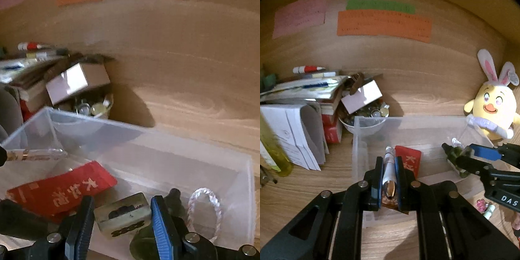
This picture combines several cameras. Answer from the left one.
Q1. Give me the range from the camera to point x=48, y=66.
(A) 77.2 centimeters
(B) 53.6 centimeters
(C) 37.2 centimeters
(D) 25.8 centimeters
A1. D

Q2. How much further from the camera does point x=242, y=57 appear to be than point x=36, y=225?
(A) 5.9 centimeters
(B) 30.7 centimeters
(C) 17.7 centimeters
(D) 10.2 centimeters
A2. D

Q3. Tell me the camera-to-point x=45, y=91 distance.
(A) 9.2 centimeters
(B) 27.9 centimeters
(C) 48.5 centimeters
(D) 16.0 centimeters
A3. B

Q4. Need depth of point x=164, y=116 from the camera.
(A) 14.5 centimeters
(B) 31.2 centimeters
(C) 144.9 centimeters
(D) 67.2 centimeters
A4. B

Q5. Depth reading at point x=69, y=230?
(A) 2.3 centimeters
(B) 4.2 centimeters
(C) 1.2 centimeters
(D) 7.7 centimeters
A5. D

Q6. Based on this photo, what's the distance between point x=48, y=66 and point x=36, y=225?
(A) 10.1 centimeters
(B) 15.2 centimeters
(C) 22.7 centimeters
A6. C

